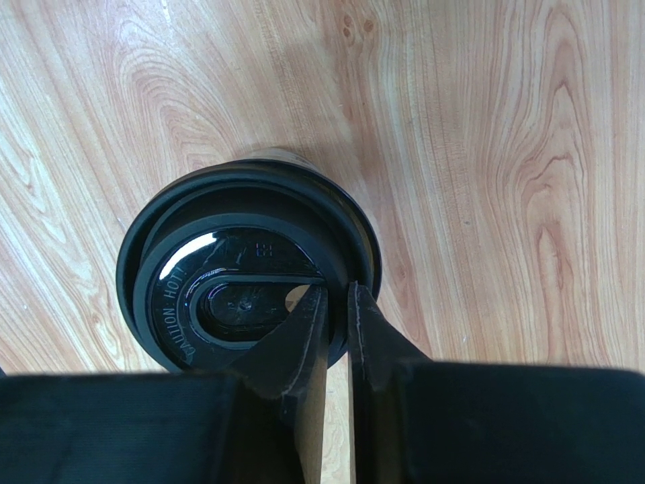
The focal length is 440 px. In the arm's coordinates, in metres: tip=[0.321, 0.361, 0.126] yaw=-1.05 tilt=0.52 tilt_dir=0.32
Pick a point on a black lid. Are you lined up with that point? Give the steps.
Black lid: pixel (213, 303)
Going straight down, the gripper lands at: (314, 201)
Error right in the image ≈ -0.040 m
Error up in the image ≈ -0.002 m
Image right, in the arm's axes = (cos(yaw), sin(yaw)) = (cos(-1.05), sin(-1.05)) = (0.498, -0.867)
Image up, in the arm's axes = (-sin(yaw), cos(yaw)) = (0.867, 0.498)
Move = error right × image right + error up × image up = -0.040 × (0.498, -0.867) + (-0.002) × (0.867, 0.498) = (-0.022, 0.034) m
Goal = tip + move = (0.321, 0.361) + (-0.022, 0.034) = (0.299, 0.395) m
Length of the move = √((-0.022)² + 0.034²) = 0.040 m
Lined up (within 0.02 m)? 0.040 ≥ 0.02, so no
